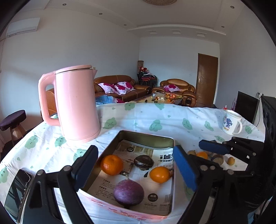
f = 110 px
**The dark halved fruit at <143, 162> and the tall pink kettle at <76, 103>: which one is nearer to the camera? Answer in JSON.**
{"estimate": "dark halved fruit"}

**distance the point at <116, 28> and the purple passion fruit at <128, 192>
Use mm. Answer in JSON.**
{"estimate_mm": 4100}

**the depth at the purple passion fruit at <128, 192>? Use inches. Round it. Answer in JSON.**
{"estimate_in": 5}

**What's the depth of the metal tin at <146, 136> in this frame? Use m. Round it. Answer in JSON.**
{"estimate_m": 0.28}

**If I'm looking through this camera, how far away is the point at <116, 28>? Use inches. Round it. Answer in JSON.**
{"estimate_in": 103}

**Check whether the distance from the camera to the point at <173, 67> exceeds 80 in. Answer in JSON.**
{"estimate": true}

